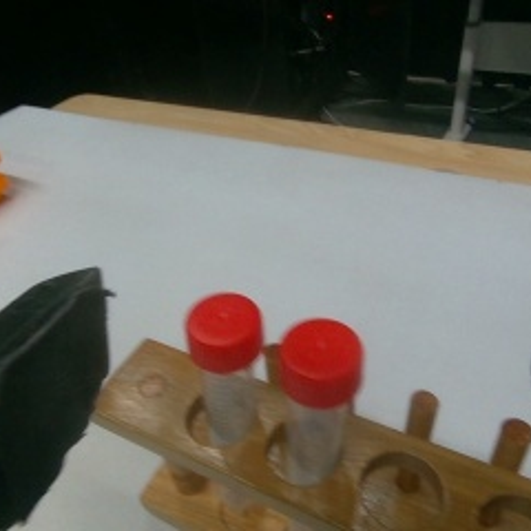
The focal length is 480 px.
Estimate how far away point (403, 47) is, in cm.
158.7
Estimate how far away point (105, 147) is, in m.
0.521
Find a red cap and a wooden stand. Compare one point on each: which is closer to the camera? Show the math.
Red cap: at (321, 348), depth: about 11.5 cm
Wooden stand: at (403, 485), depth: about 14.0 cm
Depths: 11.5 < 14.0
Answer: red cap
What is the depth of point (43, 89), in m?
1.397
